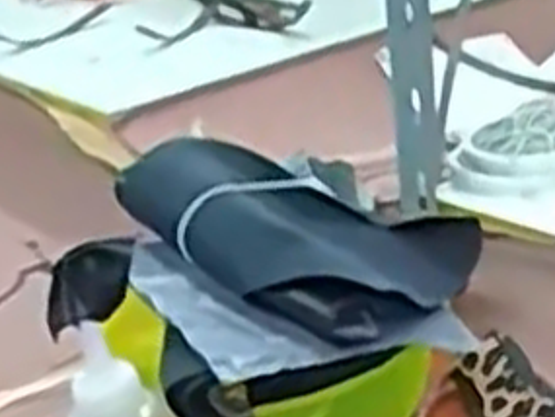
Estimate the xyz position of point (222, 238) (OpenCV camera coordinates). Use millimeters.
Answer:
(-29, 16, 751)

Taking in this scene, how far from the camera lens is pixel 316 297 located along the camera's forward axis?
2.058 ft

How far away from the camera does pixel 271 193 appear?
0.747 metres

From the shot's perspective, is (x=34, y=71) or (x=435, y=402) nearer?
(x=435, y=402)

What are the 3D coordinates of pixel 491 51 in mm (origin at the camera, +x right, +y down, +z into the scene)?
(182, -134, 1166)

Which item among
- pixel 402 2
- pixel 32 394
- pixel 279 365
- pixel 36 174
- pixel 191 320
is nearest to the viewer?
pixel 279 365

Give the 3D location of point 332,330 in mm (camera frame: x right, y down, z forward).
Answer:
(25, 55, 622)

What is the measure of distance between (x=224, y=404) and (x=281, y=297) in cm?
6.1

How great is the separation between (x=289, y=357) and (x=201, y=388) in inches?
1.62

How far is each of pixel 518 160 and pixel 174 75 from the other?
1.994 ft

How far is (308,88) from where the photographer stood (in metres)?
1.164

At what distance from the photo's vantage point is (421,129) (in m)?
0.794

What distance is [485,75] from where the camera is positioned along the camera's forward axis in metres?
1.145

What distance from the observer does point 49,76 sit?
4.680 ft

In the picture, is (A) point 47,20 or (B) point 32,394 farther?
(A) point 47,20

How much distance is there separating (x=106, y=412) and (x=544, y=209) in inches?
11.65

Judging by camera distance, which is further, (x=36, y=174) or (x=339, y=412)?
(x=36, y=174)

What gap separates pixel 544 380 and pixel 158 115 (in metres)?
0.491

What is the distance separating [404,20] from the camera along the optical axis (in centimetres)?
76.4

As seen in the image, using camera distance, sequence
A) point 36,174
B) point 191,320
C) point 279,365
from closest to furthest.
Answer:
point 279,365, point 191,320, point 36,174

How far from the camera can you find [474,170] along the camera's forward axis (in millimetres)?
817

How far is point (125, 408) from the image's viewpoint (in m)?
0.622

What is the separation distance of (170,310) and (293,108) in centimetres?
48.7
